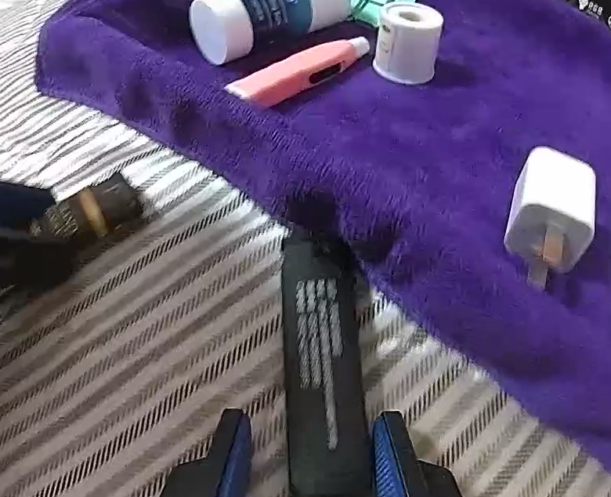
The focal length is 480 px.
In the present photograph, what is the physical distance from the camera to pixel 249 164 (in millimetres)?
153

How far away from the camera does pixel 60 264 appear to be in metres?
0.143

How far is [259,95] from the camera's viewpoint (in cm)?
18.9

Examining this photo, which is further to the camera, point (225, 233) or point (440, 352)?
point (225, 233)

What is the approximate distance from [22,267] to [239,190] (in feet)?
0.260

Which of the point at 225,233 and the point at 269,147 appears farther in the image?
the point at 225,233

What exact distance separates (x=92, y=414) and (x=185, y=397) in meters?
0.028

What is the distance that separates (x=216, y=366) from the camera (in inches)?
5.24

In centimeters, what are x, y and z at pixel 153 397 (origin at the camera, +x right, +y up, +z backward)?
(-4.3, -4.1, -12.7)

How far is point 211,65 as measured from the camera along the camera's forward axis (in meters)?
0.220

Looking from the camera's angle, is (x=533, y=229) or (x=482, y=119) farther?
(x=482, y=119)

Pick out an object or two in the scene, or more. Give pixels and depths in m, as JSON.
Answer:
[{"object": "lighter", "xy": [103, 208], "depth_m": 0.157}, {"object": "flat black bar", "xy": [323, 365], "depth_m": 0.124}]

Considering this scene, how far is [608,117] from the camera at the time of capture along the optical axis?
20.7 centimetres

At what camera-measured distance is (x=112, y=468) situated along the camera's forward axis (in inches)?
4.44

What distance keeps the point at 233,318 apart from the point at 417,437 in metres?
0.064

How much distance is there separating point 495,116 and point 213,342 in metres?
0.155

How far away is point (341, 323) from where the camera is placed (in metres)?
0.131

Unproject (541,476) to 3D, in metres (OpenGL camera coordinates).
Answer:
(0.067, -0.062, -0.112)
